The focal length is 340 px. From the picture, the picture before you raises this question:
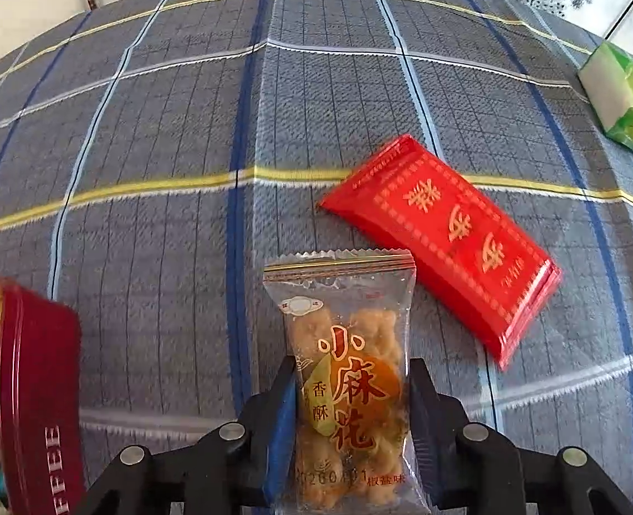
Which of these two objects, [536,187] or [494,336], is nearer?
[494,336]

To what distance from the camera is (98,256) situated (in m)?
0.14

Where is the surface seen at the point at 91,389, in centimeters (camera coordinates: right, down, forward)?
(-10.3, 5.6, 12.0)

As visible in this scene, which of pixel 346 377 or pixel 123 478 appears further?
pixel 346 377

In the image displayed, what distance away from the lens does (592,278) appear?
14.5cm

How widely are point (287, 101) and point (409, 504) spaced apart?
0.637ft

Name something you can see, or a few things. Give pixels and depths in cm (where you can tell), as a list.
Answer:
- red snack packet (443,248): 13.5 cm
- dark red toffee tin (39,403)

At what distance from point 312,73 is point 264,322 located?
150 mm

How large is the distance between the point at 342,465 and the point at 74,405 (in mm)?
120

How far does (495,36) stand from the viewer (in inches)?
8.98

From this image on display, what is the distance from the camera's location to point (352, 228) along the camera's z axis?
0.15m

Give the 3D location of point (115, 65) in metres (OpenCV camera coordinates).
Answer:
(-0.159, -0.149, 0.199)

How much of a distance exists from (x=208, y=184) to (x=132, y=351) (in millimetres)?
84

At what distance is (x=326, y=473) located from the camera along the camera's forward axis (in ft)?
0.30

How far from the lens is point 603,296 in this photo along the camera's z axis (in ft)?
0.46

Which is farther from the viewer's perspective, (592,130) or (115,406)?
(592,130)

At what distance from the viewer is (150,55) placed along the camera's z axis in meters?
0.20

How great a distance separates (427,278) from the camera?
0.440 feet
